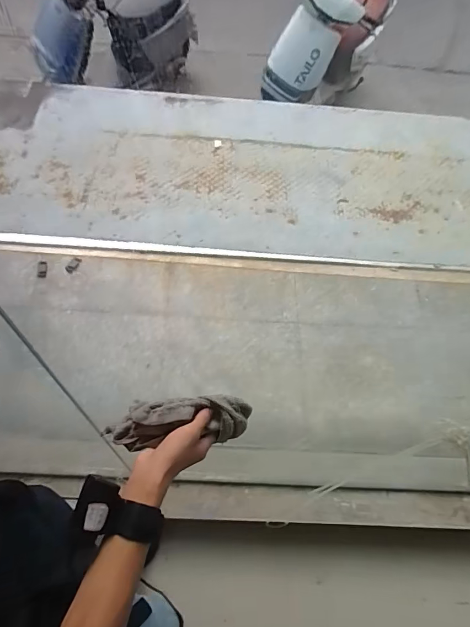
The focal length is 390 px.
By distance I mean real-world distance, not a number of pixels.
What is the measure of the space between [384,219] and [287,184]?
560 millimetres

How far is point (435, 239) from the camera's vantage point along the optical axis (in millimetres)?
2204

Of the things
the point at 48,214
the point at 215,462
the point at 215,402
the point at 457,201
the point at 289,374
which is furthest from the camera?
the point at 457,201

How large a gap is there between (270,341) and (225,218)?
74.9cm

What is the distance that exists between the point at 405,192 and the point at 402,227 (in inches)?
10.78

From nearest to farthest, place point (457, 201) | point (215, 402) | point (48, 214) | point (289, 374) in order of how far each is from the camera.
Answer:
point (215, 402)
point (289, 374)
point (48, 214)
point (457, 201)

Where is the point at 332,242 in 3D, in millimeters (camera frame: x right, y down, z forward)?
(497, -350, 2131)

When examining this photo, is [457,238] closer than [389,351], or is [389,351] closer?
[389,351]

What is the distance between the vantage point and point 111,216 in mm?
2030

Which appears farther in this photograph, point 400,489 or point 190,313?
point 190,313

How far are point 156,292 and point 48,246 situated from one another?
57.6 cm

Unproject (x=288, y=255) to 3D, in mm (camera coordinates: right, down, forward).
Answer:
(263, -273, 2034)

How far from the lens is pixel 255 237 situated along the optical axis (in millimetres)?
2079

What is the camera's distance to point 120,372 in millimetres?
1637

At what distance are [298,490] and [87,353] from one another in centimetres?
103.9

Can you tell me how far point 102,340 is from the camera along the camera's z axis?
1694mm

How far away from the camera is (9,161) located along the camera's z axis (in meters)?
2.191

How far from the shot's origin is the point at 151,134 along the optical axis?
240.2cm

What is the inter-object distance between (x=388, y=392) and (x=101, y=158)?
1923mm

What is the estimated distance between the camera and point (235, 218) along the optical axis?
2125 mm

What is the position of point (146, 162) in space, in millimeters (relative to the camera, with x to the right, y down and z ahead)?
(-492, -807, 2283)

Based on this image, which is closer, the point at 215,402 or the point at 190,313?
the point at 215,402

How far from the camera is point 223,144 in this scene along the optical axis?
2.462 metres
